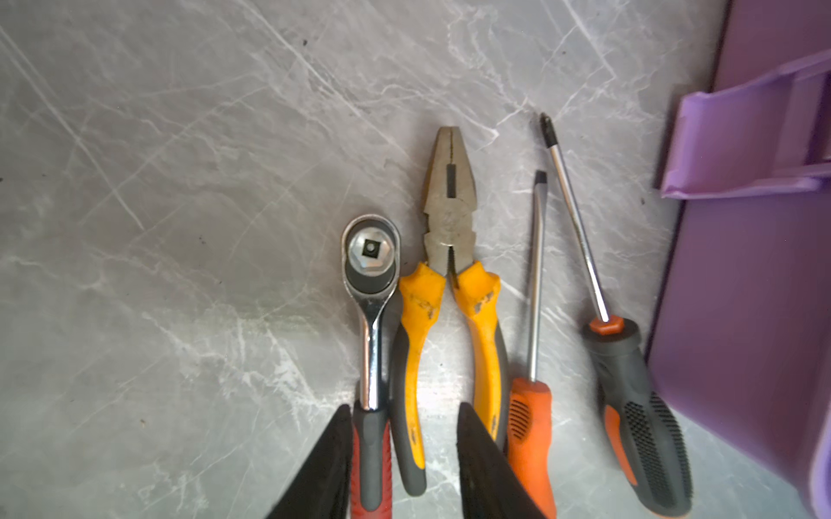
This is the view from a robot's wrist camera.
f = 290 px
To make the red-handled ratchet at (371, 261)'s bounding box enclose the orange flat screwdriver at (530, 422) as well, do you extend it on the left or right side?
right
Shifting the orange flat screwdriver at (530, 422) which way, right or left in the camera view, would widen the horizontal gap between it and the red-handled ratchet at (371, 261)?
right
